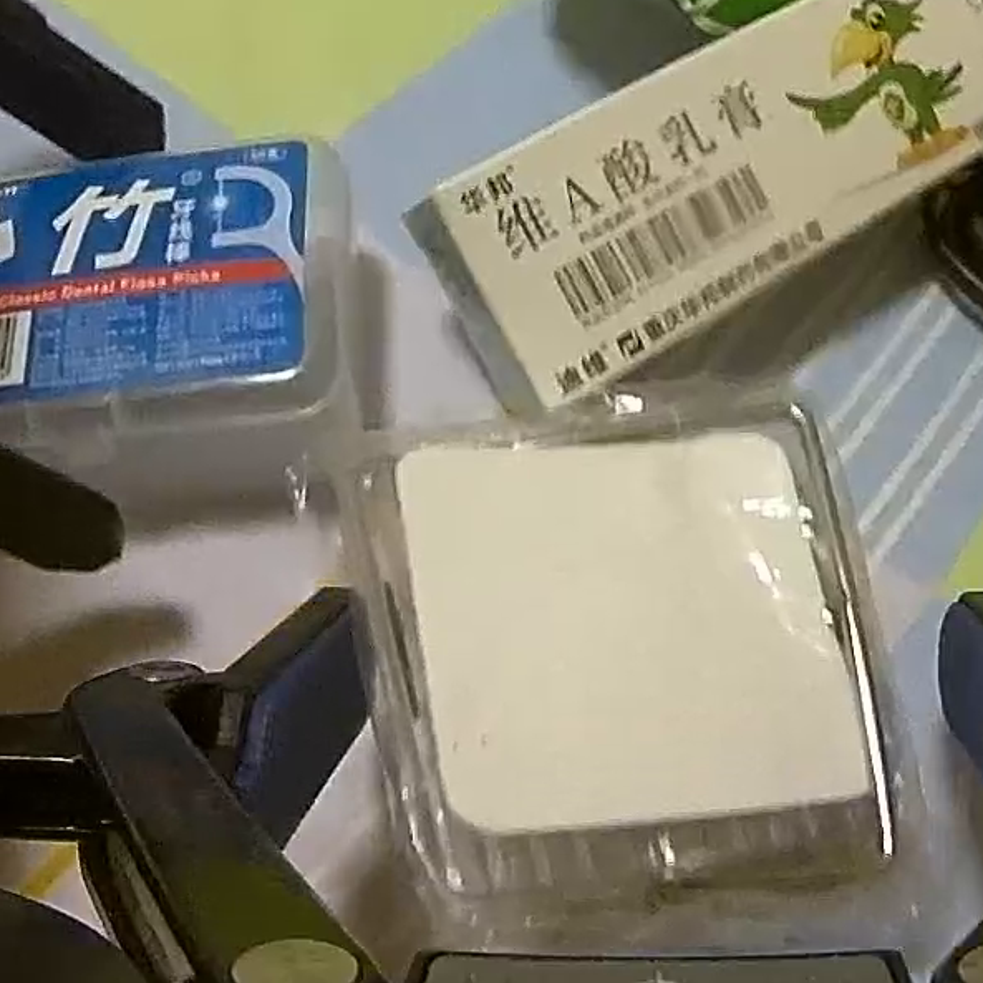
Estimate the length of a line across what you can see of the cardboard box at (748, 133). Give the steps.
Actual size ≈ 3.8 cm
Opposite edges: (704, 48), (814, 258)
Size in pixels = sqrt((814 - 704)^2 + (258 - 48)^2) = 237 px
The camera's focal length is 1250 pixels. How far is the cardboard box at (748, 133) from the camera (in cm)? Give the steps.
Distance = focal length * actual size / size in pixels = 1250 * 3.8 / 237 = 20.0 cm
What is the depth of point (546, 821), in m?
0.114
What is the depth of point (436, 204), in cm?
18.0
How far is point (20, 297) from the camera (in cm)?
18.0
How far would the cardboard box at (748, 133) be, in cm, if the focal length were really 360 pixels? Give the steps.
Distance = focal length * actual size / size in pixels = 360 * 3.8 / 237 = 5.8 cm
